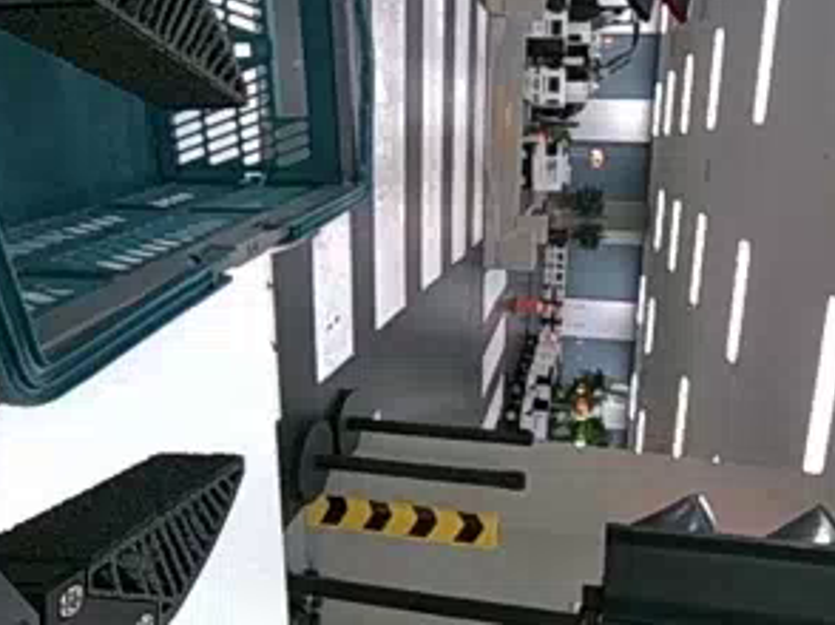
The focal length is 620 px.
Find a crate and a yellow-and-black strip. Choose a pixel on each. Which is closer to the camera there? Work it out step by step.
Crate: pixel (129, 197), depth ≈ 39.9 cm
Yellow-and-black strip: pixel (393, 518), depth ≈ 245.7 cm
Comparison: 39.9 < 245.7
Answer: crate
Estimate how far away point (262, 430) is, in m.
0.62
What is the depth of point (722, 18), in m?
7.73
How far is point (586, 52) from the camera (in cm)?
930.7
